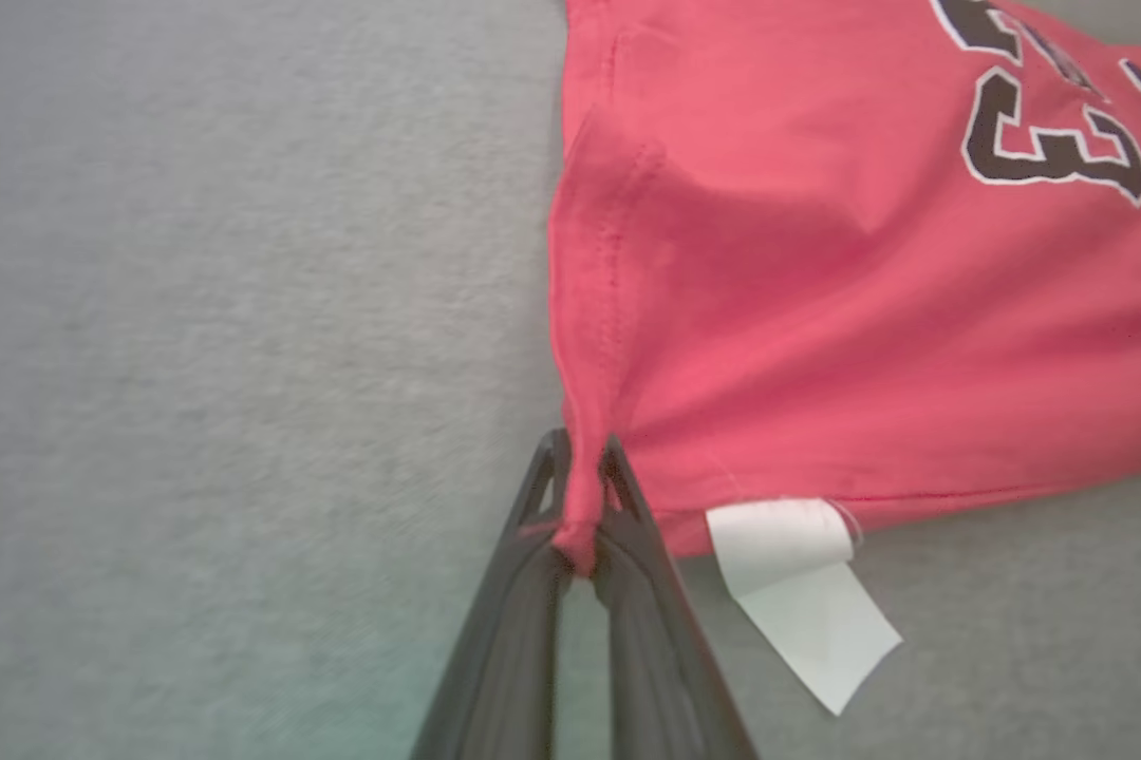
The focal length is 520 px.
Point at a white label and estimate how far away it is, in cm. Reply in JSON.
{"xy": [802, 591], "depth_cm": 12.7}
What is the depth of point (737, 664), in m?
0.119
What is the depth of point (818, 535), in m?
0.120
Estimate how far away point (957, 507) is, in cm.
13.2
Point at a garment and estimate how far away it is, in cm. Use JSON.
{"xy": [855, 318], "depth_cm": 13.9}
